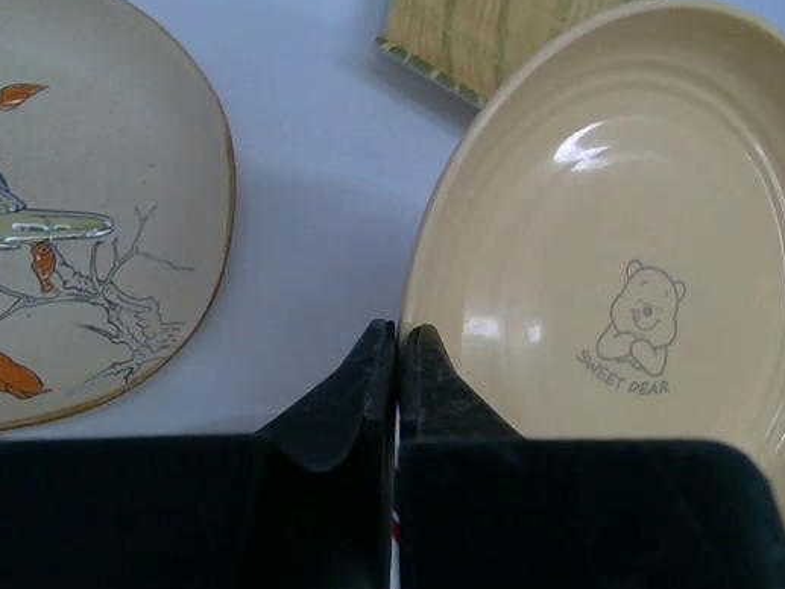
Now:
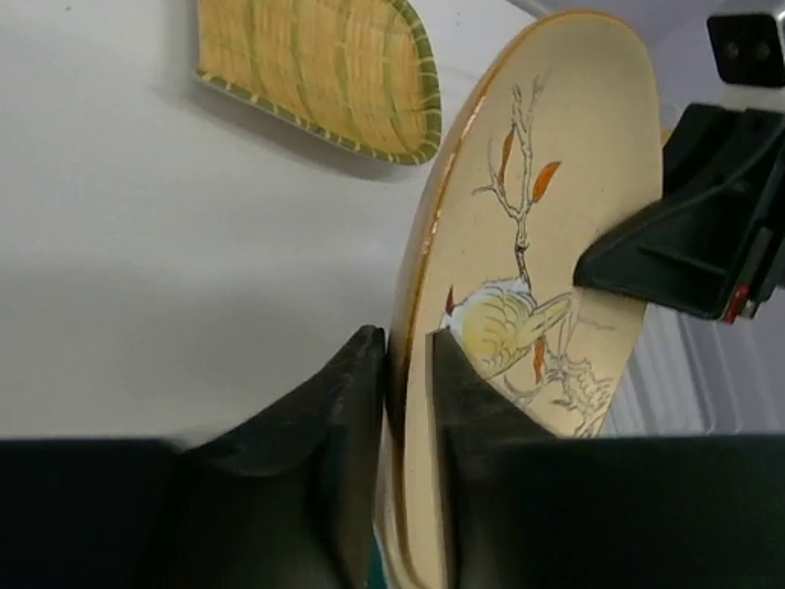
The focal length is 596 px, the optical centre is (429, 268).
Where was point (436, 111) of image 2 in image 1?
hidden
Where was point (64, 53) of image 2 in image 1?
[256, 16]
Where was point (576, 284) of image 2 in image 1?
moved
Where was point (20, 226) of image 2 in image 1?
[177, 180]
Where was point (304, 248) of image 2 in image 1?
hidden
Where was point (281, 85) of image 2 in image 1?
[474, 63]
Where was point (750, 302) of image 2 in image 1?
moved
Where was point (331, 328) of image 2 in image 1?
hidden
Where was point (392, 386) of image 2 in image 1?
moved
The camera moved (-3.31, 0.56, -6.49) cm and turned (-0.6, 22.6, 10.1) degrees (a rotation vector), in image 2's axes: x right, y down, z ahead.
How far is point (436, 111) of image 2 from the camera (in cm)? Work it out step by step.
Same point in image 1: hidden, so can't triangulate
Depth ≈ 49.4 cm
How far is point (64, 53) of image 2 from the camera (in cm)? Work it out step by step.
Same point in image 1: (256, 16)
Lens distortion: small
With the camera's turn undone = (256, 16) rotated by (0.6, -22.6, -10.1) degrees = (-110, 11)
Disparity in x = -110 - 64 = -174 px
Pixels from centre = -110 - 429 = -539 px
Depth = (focal length × move right - pixels from centre × move ahead) / disparity = (596 × (-3.31) - (-539) × (-6.49)) / (-174) = (-1972.76 - 3498.11) / (-174) = -5470.87 / (-174) = 31.4 cm
